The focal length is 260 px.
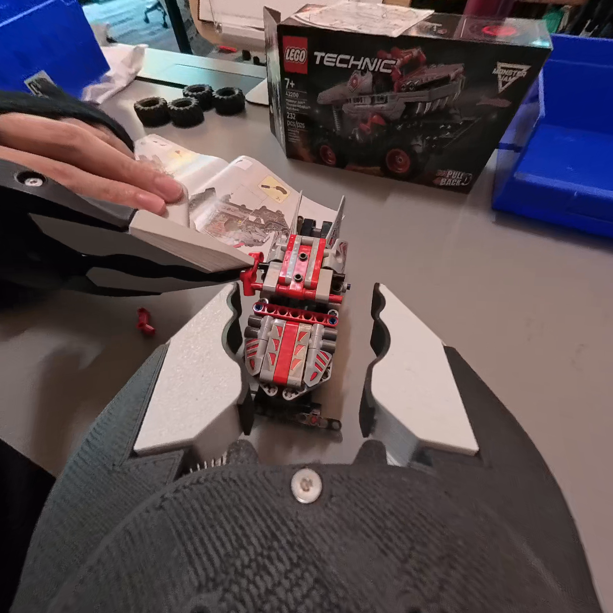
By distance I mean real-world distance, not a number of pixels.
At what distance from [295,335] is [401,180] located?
1.018ft

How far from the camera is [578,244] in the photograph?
0.289 m

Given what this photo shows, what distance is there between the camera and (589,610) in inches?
1.55

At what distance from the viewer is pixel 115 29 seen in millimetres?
3114

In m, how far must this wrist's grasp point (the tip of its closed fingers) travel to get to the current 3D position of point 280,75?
0.308

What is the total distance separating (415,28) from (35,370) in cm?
47.4

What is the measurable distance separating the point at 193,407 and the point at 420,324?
0.271ft

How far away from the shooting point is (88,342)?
0.769ft

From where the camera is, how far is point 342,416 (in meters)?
0.199

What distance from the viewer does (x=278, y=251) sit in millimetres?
168

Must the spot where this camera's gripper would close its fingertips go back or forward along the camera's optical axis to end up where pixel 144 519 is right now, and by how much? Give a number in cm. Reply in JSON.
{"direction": "back", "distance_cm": 10.8}

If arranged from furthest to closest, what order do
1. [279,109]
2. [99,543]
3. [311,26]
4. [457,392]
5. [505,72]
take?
[279,109], [311,26], [505,72], [457,392], [99,543]

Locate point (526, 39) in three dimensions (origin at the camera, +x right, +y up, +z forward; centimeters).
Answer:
(20.0, 24.3, 23.4)

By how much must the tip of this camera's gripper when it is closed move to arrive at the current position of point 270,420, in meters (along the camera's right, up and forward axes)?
(-0.027, -0.102, 0.046)

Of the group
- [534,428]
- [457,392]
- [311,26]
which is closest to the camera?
[457,392]

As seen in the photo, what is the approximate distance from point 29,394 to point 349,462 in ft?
0.858

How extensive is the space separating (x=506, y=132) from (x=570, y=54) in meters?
0.146

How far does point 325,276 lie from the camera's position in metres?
0.161

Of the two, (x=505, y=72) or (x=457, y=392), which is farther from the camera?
(x=505, y=72)

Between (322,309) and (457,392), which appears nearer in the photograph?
(457,392)

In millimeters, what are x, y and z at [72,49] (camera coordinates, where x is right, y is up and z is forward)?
(-405, 446, 447)

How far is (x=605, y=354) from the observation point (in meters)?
0.222

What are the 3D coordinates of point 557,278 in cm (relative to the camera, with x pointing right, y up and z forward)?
(25.9, 2.8, 26.5)

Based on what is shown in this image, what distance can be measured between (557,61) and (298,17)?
0.388 m

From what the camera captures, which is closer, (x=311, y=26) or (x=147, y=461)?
(x=147, y=461)

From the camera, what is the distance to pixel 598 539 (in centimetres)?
15.9

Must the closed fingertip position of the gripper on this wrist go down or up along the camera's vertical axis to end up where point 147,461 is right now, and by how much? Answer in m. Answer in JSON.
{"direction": "down", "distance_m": 0.049}
